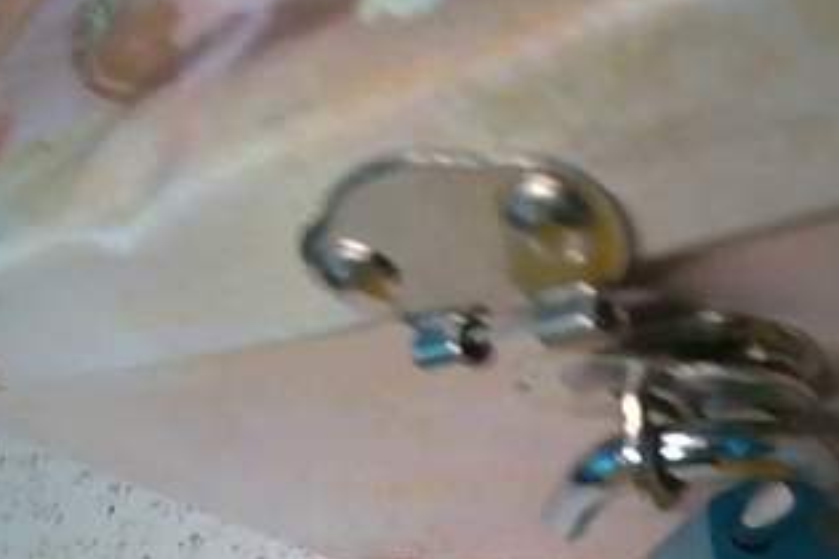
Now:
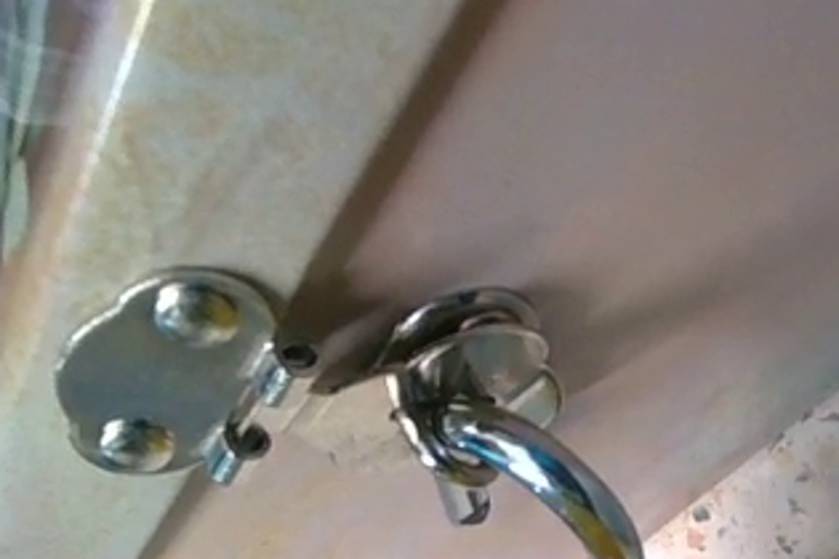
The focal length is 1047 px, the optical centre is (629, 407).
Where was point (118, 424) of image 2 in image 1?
moved
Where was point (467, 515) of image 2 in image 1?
moved
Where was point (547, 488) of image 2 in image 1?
moved
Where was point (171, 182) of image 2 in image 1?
moved
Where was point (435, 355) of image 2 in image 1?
moved
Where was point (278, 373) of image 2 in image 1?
moved
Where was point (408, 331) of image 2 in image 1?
moved
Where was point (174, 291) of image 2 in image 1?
moved
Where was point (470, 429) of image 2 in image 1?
moved
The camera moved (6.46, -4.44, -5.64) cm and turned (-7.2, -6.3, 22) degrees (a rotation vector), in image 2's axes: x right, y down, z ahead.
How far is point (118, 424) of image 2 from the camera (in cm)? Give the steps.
In image 1: it moved, so can't triangulate
Estimated depth: about 7.1 cm
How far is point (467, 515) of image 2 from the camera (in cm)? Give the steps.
In image 1: it moved, so can't triangulate
Estimated depth: about 8.6 cm
